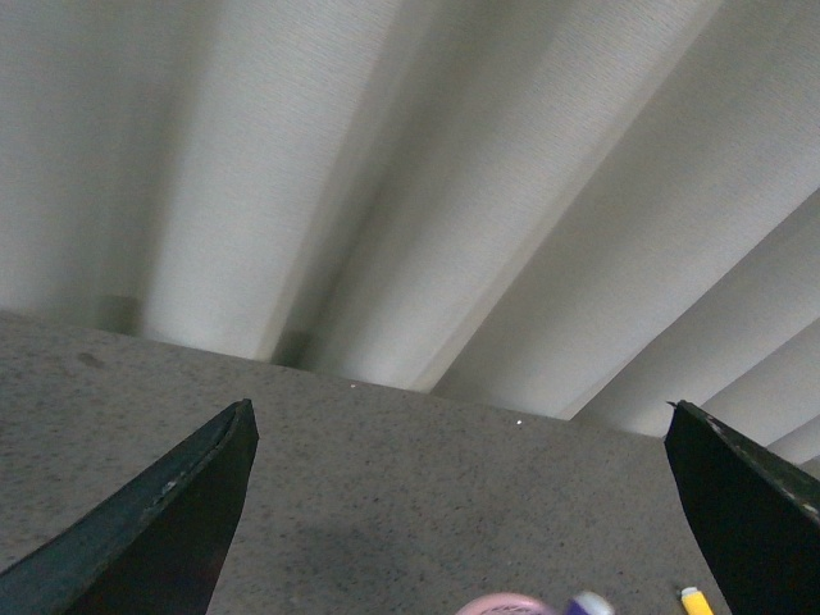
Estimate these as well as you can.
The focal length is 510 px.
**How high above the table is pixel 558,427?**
0 cm

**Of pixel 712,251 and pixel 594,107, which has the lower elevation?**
pixel 712,251

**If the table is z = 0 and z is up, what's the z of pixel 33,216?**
7 cm

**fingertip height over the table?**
20 cm

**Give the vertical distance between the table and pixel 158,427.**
0 cm

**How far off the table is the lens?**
27 cm

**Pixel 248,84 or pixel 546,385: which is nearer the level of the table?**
pixel 546,385

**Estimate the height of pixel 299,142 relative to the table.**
17 cm

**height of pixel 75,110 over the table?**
13 cm

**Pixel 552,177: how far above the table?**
21 cm

